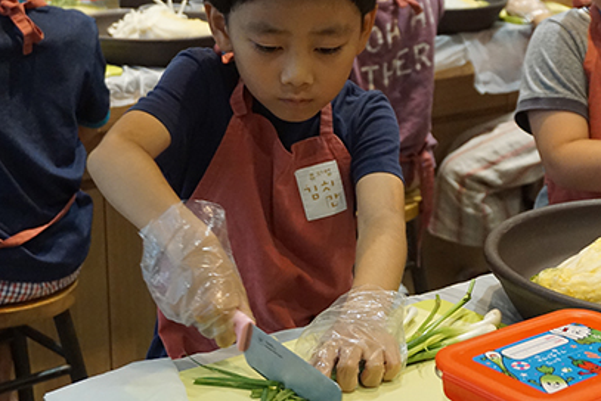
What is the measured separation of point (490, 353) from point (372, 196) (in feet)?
2.10

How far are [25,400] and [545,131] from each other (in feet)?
4.91

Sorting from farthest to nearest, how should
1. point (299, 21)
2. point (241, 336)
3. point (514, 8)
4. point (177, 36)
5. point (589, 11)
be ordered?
point (514, 8) > point (177, 36) > point (589, 11) > point (299, 21) > point (241, 336)

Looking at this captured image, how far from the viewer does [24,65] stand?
209cm

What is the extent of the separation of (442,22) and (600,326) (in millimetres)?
2293

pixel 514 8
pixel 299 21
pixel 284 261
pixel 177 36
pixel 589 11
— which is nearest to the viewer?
pixel 299 21

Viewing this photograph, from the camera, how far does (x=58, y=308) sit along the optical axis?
2.17 metres

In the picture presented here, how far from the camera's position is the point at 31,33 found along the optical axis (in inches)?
80.5

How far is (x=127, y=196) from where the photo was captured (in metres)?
1.45

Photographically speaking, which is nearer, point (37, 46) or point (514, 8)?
point (37, 46)

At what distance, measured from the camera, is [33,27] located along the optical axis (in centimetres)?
204

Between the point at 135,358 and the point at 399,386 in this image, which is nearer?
the point at 399,386

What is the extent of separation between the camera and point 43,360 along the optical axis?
270 centimetres

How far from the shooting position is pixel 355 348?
116 centimetres

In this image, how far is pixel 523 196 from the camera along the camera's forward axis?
3376 millimetres

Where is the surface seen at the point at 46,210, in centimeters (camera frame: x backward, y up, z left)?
(-217, -2, 58)

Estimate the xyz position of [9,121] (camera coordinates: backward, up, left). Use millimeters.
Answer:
(-2082, 172, 633)

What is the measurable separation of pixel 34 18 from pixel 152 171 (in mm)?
848

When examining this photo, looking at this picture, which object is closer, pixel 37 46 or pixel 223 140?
pixel 223 140

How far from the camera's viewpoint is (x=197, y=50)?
5.39 ft

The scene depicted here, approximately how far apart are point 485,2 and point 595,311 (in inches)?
101

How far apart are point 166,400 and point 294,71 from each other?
1.69 feet

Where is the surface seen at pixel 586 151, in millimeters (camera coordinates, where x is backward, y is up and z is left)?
(-1832, 98, -566)
